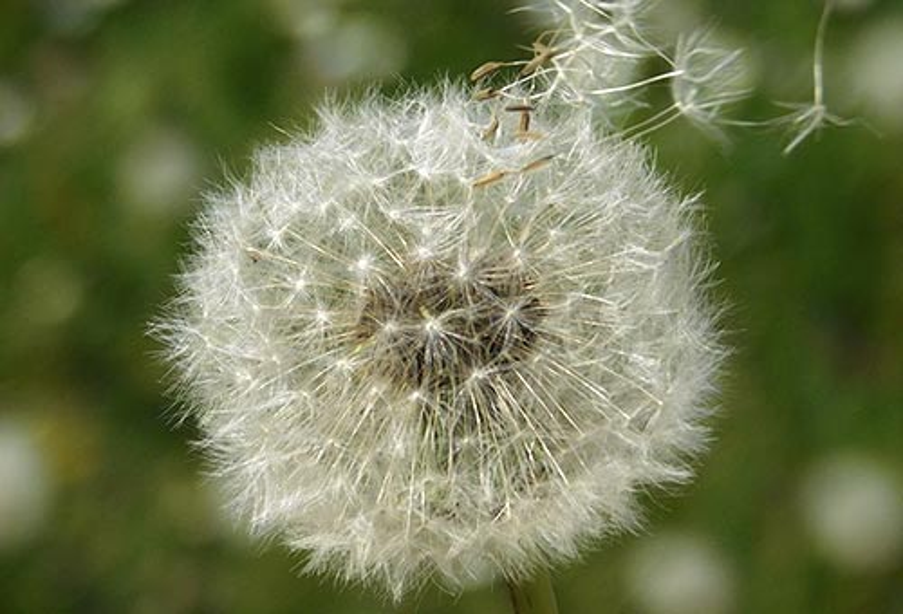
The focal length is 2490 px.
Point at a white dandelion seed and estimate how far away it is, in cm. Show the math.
Position in the image: (445, 340)
Edges: (179, 367), (710, 318)
Apparent size = √((710 − 179)² + (367 − 318)²) = 533 px
Actual size ≈ 4.3 cm
Depth = focal length × actual size / apparent size = 2490 × 4.3 / 533 = 20.1 cm
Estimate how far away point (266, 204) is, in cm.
20.9
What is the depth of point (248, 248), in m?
0.21
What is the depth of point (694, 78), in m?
0.22
